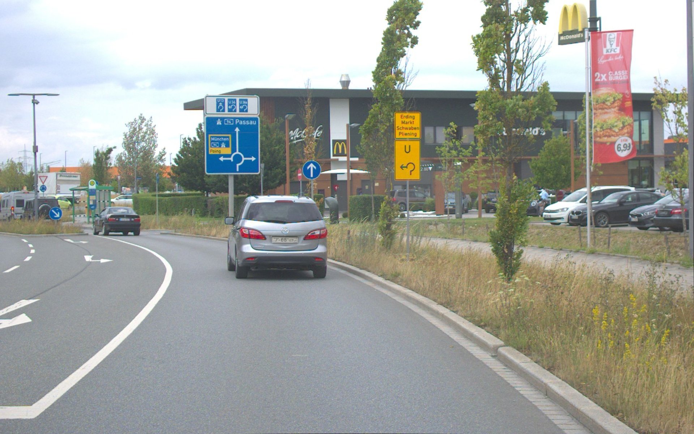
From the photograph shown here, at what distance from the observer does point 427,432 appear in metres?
7.97

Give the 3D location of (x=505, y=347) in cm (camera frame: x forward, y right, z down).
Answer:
(1190, 154, 128)

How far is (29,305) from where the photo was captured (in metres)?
17.4

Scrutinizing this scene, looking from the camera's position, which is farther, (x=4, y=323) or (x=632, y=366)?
(x=4, y=323)

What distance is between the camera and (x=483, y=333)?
13.0 m

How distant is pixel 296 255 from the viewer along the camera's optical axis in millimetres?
22619

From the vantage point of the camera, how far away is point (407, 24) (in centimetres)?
2937

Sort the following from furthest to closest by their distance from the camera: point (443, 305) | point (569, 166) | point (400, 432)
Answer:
point (569, 166) → point (443, 305) → point (400, 432)

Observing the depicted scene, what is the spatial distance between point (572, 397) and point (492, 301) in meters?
7.43

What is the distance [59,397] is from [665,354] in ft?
15.4

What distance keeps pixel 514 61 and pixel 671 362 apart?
10186mm

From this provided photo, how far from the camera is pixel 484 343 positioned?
13.0 metres

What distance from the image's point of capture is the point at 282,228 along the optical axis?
22.7 metres

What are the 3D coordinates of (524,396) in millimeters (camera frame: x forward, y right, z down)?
(9479, 1374, 1394)

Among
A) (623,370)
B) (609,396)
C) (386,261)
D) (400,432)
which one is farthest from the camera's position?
(386,261)

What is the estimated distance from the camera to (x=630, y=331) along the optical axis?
11178mm

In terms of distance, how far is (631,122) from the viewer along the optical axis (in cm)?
3739

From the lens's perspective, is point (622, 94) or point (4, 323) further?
point (622, 94)

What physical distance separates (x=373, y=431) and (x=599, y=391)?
1960mm

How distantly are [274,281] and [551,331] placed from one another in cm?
1160

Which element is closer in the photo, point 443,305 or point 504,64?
point 443,305

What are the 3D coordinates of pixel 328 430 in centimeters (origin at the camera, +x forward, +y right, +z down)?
(812, -11, 142)

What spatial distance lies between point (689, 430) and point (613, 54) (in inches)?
1235
